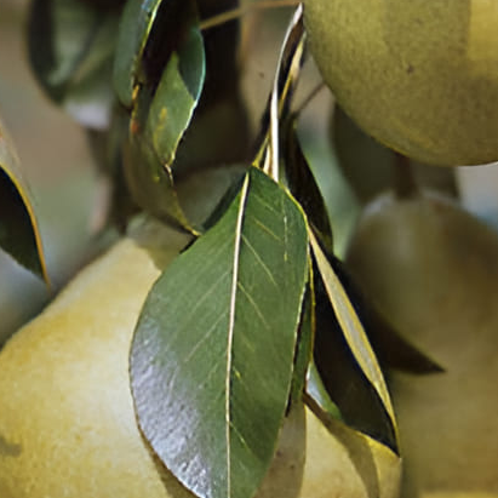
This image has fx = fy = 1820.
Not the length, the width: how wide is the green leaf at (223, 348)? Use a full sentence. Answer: The green leaf at (223, 348) is roughly 1.1 in across.
